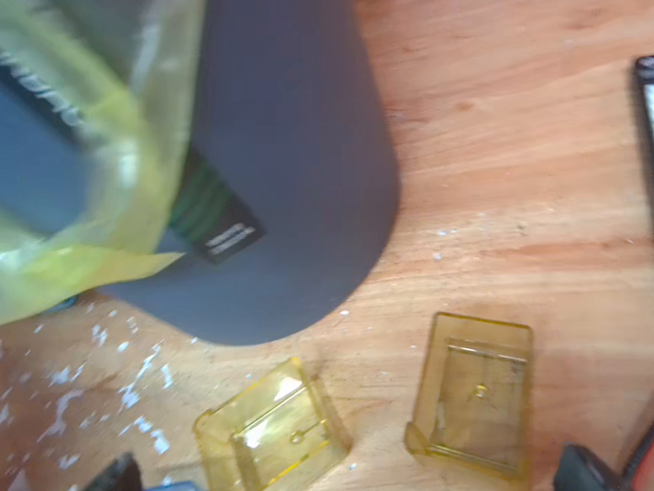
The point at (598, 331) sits 212 millimeters from the camera.
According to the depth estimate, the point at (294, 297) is 239 millimeters from the camera.
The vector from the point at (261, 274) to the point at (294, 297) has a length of 32 millimeters.
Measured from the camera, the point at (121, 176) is 126 millimeters away.
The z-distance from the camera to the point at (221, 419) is 264 millimeters.
